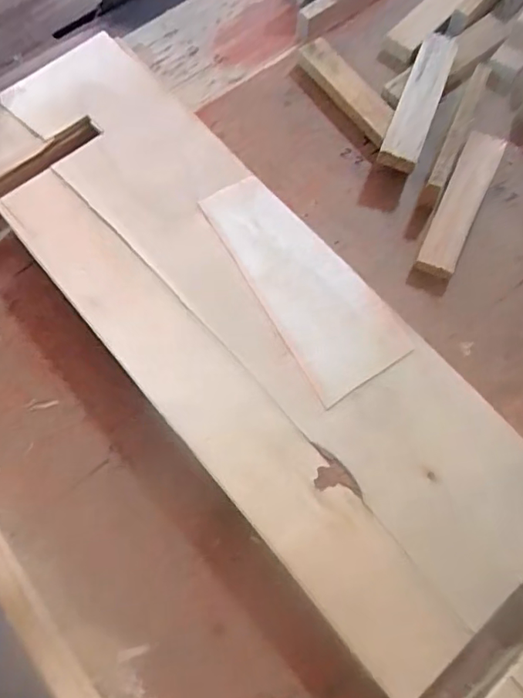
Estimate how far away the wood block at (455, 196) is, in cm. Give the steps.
Endpoints: (489, 135), (430, 275)
True size ≈ 14.3 cm
Size in pixels = √((489 - 430)² + (275 - 135)²) = 152 px
Focal length ≈ 550 px
Distance = focal length · true size / size in pixels = 550 · 14.3 / 152 = 51.7 cm
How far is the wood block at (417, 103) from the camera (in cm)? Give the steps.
Endpoints: (446, 36), (393, 169)
True size ≈ 13.9 cm
Size in pixels = √((446 - 393)² + (169 - 36)²) = 143 px
Distance = focal length · true size / size in pixels = 550 · 13.9 / 143 = 53.5 cm
